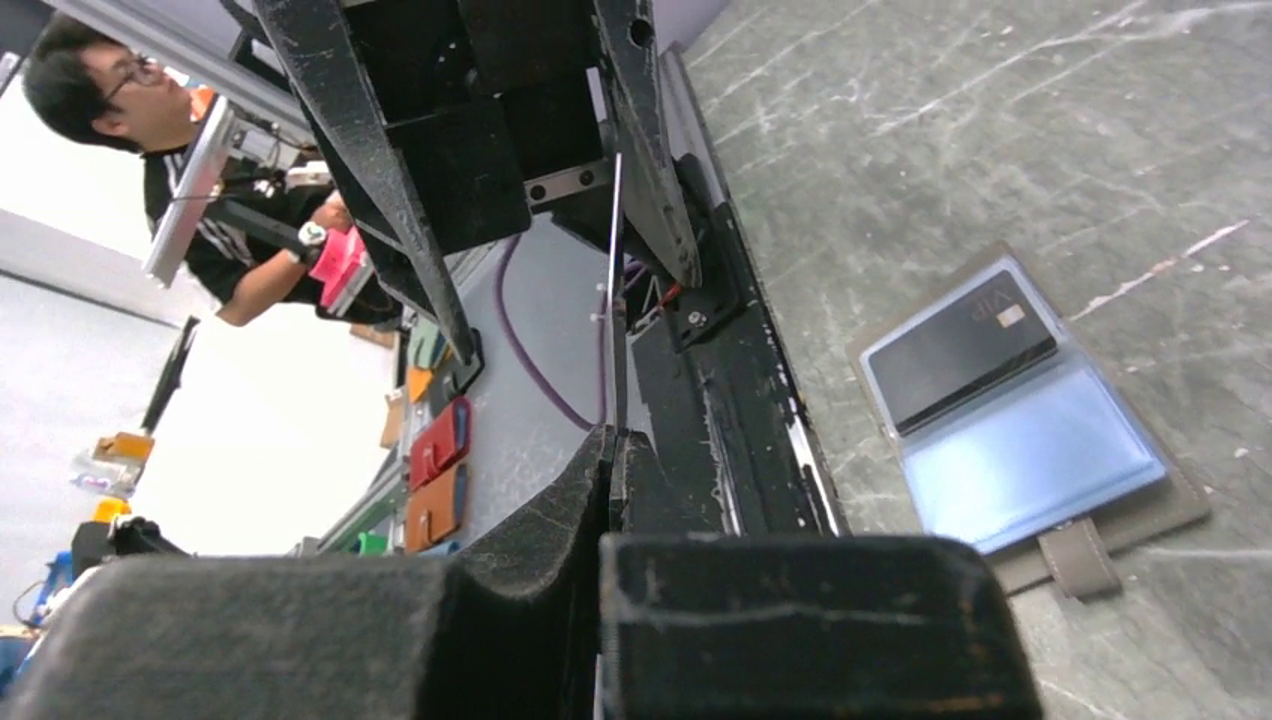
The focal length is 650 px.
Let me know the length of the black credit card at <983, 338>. approx. 8.6 centimetres
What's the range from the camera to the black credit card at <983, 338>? approx. 32.3 centimetres
